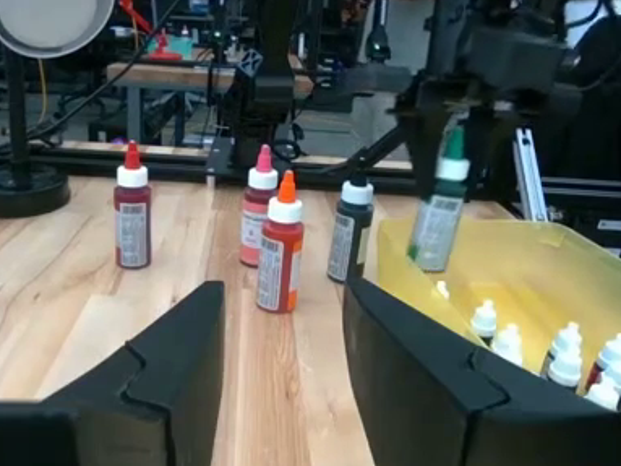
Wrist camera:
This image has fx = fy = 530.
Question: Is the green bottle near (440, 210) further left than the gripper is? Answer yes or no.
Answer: No

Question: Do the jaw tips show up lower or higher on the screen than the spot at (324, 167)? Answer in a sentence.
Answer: In the frame, the jaw tips appear lower than the spot at (324, 167).

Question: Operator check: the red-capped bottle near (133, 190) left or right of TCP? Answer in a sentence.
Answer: The lateral correction needed for the red-capped bottle near (133, 190) is to the left.

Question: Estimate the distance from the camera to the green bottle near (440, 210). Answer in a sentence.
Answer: The depth of the green bottle near (440, 210) is 17 inches.

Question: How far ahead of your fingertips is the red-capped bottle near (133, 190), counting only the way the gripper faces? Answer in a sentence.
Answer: Measured along the approach axis, the fingertips are short of the red-capped bottle near (133, 190) by 14 inches.

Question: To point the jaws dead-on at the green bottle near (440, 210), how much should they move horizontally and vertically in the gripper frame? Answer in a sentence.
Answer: To line the gripper up with the green bottle near (440, 210) in its own frame, it should move 6 inches right and 3 inches down.

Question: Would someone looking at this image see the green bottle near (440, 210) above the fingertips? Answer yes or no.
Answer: Yes.

